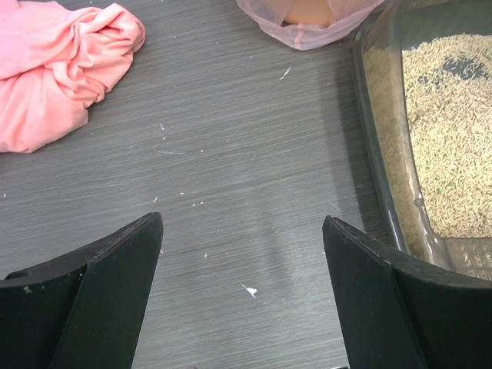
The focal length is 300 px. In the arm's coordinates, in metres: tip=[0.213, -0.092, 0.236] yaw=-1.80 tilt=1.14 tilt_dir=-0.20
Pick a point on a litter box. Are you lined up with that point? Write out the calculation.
Litter box: at (409, 23)
Where the gripper would land if lowered vertically: (254, 247)
Error right in the picture ≈ 0.197 m
Error up in the picture ≈ 0.276 m
Picture right, in the arm's axes = (cos(yaw), sin(yaw)) = (cos(-1.80), sin(-1.80)) = (-0.227, -0.974)
Picture up, in the arm's axes = (-sin(yaw), cos(yaw)) = (0.974, -0.227)
Move = error right · picture right + error up · picture up = 0.197 · (-0.227, -0.974) + 0.276 · (0.974, -0.227) = (0.224, -0.255) m
Target = tip + move = (0.213, -0.092) + (0.224, -0.255) = (0.437, -0.347) m
Length of the move = √(0.224² + (-0.255)²) = 0.339 m
Lined up (within 0.02 m)? 0.339 ≥ 0.02, so no
